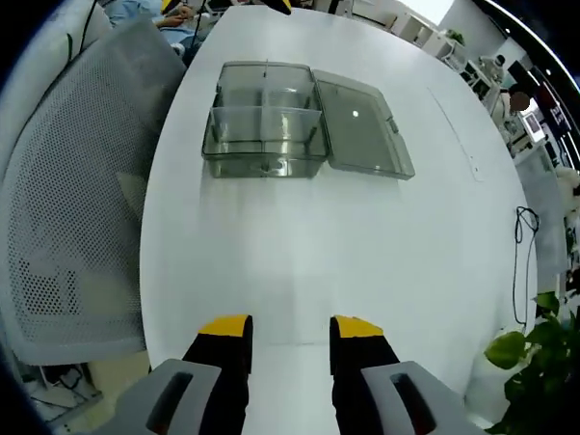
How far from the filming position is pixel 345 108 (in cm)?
23.1

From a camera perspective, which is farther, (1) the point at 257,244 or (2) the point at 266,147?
(2) the point at 266,147

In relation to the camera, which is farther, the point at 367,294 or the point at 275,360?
the point at 367,294

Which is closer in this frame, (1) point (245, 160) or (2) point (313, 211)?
(1) point (245, 160)

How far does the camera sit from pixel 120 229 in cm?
15.8

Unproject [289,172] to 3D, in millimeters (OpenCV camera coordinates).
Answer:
(-1, -45, 199)

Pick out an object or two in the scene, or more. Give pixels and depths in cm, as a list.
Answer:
- box (262,166): 18.2 cm

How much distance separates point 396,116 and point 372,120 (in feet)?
0.323

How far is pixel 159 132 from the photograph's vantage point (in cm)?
23.0

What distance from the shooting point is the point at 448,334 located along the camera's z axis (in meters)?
0.188

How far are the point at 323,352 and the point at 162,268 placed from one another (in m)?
0.177

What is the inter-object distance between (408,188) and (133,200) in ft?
1.130

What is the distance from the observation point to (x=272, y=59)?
284mm

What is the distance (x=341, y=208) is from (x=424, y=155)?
0.646 ft

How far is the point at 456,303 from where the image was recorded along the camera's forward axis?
20.4 cm

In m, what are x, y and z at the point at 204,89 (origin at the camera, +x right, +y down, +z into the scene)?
(-0.126, -0.192, 0.240)

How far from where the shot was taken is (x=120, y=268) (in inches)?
5.77

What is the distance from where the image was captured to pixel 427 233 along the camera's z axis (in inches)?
8.89
